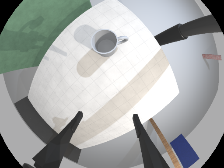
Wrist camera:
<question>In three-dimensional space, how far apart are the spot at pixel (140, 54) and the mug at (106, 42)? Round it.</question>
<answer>13 cm</answer>
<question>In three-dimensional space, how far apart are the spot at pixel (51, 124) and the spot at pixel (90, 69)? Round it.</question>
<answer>48 cm</answer>
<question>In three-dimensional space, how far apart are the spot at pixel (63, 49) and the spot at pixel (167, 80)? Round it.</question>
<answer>47 cm</answer>
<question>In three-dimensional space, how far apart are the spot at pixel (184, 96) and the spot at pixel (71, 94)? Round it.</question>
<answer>188 cm</answer>
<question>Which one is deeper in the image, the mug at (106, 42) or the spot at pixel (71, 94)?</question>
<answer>the spot at pixel (71, 94)</answer>
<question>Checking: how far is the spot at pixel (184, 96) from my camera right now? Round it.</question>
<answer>106 cm</answer>
